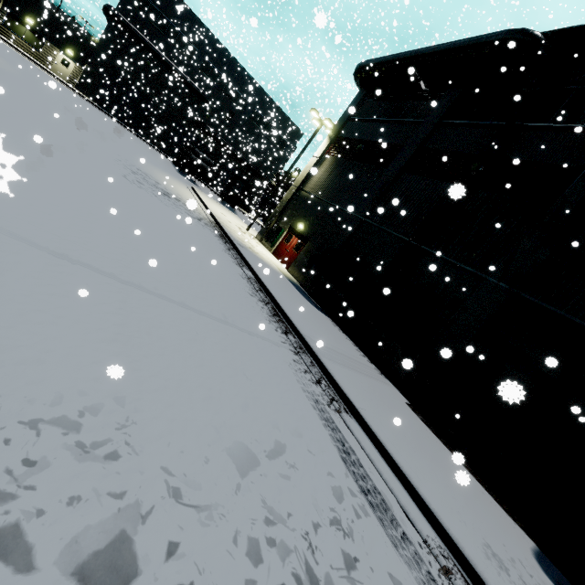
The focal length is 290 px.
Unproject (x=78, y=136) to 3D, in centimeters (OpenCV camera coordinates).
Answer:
(-952, -692, 1298)

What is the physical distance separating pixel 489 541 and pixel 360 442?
8.66ft

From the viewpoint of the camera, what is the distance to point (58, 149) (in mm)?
9352

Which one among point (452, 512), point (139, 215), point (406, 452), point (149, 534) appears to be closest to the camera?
point (149, 534)

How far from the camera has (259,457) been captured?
11.9 ft

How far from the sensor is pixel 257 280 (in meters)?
11.4

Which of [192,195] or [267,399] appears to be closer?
[267,399]

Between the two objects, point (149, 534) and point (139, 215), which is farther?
point (139, 215)

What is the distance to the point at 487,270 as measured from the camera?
400 inches

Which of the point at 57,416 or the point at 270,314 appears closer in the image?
the point at 57,416

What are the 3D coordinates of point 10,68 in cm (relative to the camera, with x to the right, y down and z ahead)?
(-1634, -1301, 1695)

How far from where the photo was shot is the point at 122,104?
35.2m

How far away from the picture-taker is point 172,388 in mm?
3654

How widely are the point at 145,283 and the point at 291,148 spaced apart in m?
45.9

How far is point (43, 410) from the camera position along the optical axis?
246 cm

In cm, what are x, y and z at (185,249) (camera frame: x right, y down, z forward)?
(-334, -135, 909)

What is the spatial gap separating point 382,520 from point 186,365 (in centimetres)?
354

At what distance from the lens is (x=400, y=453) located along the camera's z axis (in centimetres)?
584

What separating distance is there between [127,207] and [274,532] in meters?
9.16

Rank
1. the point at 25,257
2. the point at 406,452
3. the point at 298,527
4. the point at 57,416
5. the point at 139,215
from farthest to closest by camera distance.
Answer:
the point at 139,215, the point at 406,452, the point at 25,257, the point at 298,527, the point at 57,416

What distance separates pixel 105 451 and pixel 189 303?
3.74m

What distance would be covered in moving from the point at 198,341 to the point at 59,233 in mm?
3021

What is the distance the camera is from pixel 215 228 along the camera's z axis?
15820mm
